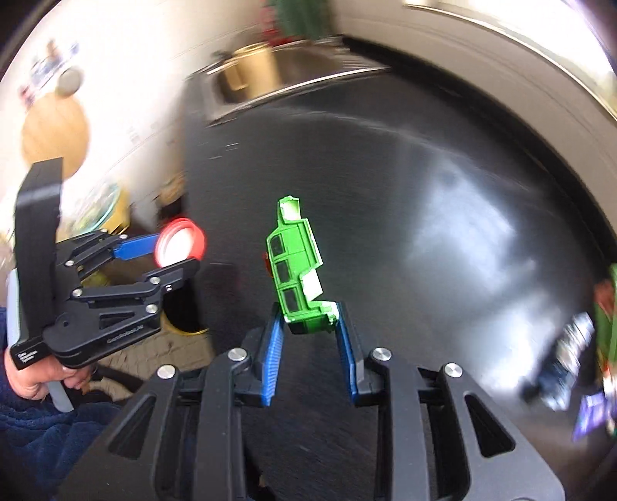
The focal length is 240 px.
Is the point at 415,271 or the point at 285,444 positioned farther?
the point at 415,271

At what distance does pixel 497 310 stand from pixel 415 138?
234 millimetres

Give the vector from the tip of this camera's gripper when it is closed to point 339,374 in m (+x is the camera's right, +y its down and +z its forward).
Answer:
(0.022, 0.059, 0.038)

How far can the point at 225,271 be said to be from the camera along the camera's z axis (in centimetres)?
22.5

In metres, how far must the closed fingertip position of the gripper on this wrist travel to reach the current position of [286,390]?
0.086

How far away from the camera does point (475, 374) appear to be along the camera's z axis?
142 mm

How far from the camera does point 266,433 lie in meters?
0.152

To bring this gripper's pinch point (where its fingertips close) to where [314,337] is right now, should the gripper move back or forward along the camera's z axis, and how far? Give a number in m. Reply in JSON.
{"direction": "forward", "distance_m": 0.054}

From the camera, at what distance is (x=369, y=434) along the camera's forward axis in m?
0.140

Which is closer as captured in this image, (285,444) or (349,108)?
(285,444)

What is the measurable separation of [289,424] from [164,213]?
1.162m

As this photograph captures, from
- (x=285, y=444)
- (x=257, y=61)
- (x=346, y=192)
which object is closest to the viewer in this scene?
(x=285, y=444)

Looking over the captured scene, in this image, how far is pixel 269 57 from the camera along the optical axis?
1.678ft

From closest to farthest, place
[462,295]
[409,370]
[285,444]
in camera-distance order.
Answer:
1. [409,370]
2. [285,444]
3. [462,295]

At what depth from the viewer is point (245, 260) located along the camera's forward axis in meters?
0.226

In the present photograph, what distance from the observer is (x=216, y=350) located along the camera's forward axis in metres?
0.190

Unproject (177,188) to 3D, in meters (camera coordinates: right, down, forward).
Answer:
(-0.635, -0.306, 0.973)

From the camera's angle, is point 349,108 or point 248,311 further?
point 349,108

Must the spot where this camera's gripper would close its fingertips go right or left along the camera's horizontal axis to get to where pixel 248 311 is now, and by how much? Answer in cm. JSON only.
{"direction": "left", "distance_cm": 5.6}

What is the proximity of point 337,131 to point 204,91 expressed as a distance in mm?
472

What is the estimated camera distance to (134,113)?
0.708 meters

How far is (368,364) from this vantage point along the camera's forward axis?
0.247 ft

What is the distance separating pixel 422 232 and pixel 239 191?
8.28 inches

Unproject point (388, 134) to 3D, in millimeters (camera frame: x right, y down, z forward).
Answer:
(105, -159, 278)

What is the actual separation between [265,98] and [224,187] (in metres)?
0.229

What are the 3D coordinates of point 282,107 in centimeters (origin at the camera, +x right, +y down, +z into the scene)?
(-4.9, -25.1, 35.2)

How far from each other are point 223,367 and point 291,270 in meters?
0.056
